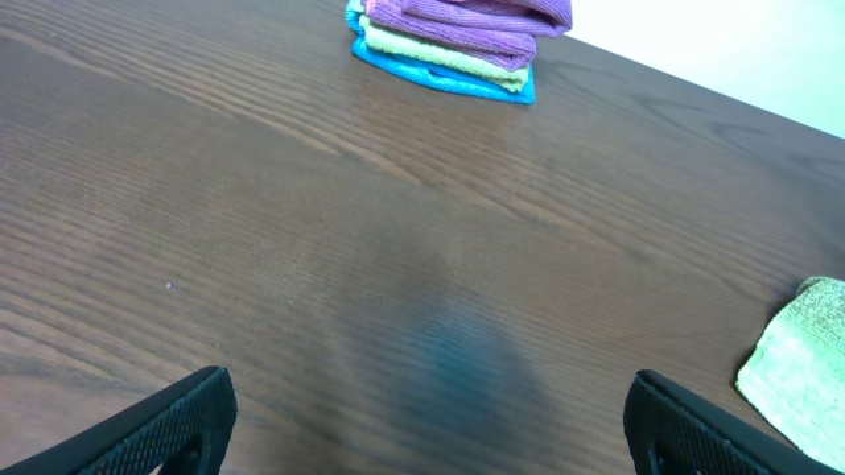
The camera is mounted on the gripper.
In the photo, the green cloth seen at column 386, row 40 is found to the left of the gripper.
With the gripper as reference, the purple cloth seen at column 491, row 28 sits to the right.
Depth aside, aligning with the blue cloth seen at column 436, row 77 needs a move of 0.9 centimeters to the right and 3.3 centimeters up.
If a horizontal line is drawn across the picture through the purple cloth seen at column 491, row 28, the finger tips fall below it.
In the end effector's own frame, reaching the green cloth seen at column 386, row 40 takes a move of 3.3 centimeters to the left, 6.4 centimeters up and 32.3 centimeters forward.
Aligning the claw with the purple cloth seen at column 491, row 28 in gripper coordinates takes 5.5 centimeters to the right and 7.3 centimeters up.
